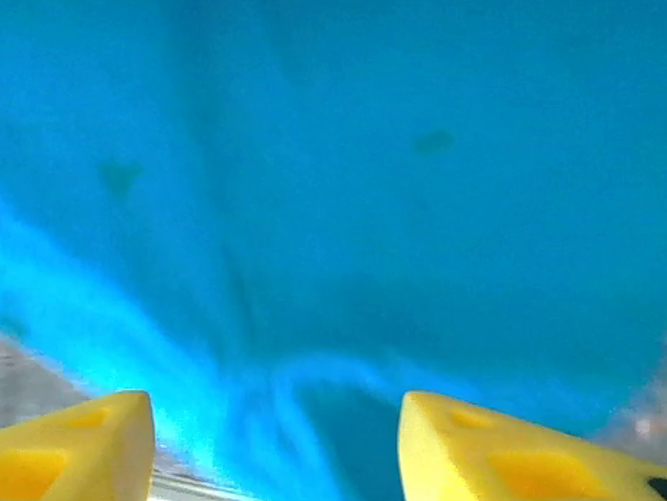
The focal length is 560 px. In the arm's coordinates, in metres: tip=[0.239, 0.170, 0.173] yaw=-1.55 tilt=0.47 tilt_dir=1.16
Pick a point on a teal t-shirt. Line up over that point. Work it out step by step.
Teal t-shirt: at (285, 111)
Where the gripper would land: (425, 218)
Error right in the picture: about -0.054 m
Error up in the picture: about 0.037 m
Picture right, in the arm's axes = (cos(yaw), sin(yaw)) = (cos(-1.55), sin(-1.55)) = (0.021, -1.000)
Picture up, in the arm's axes = (-sin(yaw), cos(yaw)) = (1.000, 0.021)
Move = error right * picture right + error up * picture up = -0.054 * (0.021, -1.000) + 0.037 * (1.000, 0.021) = (0.036, 0.055) m
New position = tip + move = (0.239, 0.170) + (0.036, 0.055) = (0.275, 0.225) m
Distance to move = sqrt(0.036^2 + 0.055^2) = 0.066 m
Lined up before moving (within 0.02 m)? 0.066 >= 0.02, so no
